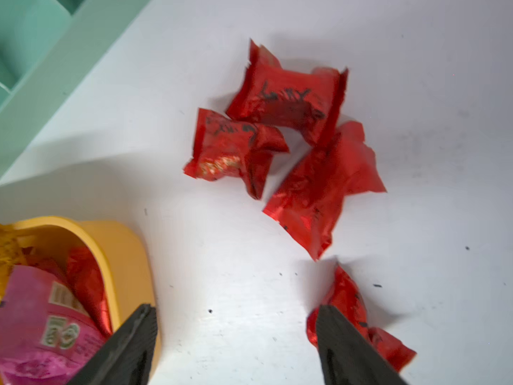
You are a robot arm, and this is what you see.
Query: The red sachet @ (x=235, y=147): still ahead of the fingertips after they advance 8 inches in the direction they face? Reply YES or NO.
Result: NO
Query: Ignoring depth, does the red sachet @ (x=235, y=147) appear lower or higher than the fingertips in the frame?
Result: higher
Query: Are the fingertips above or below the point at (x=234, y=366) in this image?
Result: above
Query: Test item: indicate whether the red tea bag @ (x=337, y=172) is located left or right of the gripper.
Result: right
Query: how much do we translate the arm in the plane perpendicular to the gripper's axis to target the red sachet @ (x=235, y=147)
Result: 0.1 inches to the right / 1.4 inches up
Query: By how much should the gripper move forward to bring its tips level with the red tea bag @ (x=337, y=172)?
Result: 3.2 inches
